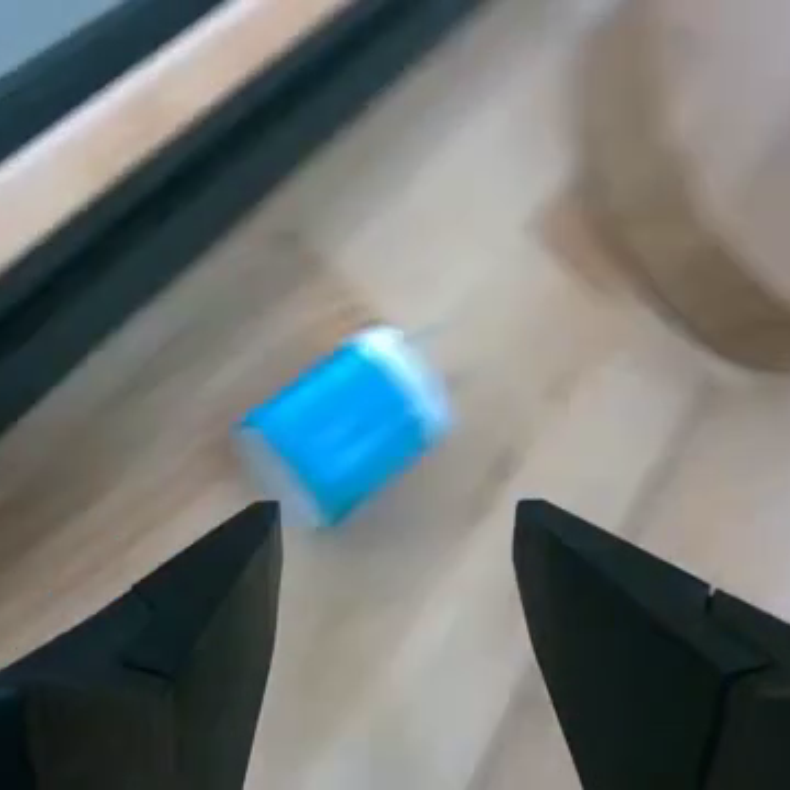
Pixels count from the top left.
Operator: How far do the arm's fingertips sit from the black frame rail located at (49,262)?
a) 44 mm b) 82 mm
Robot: b)
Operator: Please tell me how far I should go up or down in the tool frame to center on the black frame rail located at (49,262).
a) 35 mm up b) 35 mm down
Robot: a)
